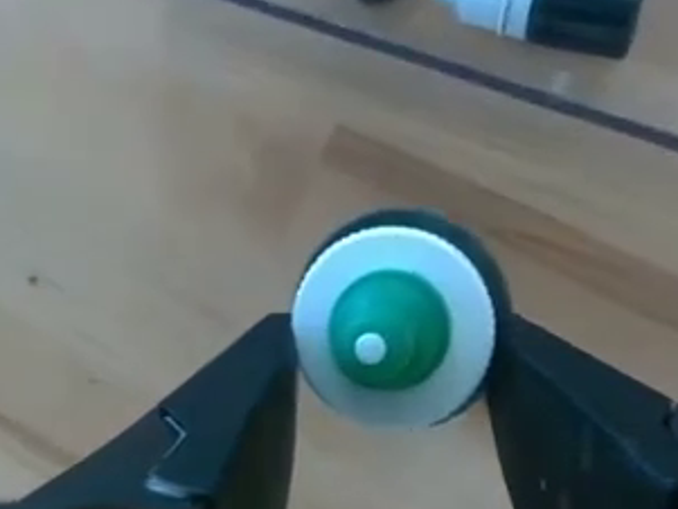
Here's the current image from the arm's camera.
How far is the spot at (237, 320) from where the picture was taken?

201 mm

Need the closer of the spot at (149, 393) and the spot at (663, 39) to the camera.

The spot at (663, 39)

Does the gap between the lens and the spot at (61, 86) exceed 100 mm? Answer yes or no.

Yes

Let me know whether the spot at (471, 465) is farther from the camera than 400 mm. Answer yes or no.

No

What depth does the camera see the spot at (106, 185) at?

210 mm

